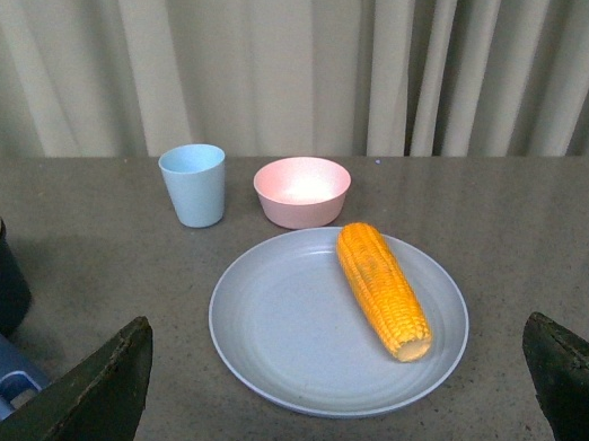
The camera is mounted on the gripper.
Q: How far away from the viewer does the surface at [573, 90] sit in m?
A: 0.652
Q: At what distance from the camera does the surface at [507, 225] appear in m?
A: 0.553
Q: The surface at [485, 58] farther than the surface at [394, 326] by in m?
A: 0.261
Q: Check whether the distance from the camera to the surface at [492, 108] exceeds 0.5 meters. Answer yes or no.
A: yes
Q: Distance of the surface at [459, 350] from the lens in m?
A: 0.353
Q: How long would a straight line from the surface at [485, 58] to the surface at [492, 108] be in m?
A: 0.099
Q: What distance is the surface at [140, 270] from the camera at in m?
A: 0.492
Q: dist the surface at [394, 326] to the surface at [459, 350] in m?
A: 0.055
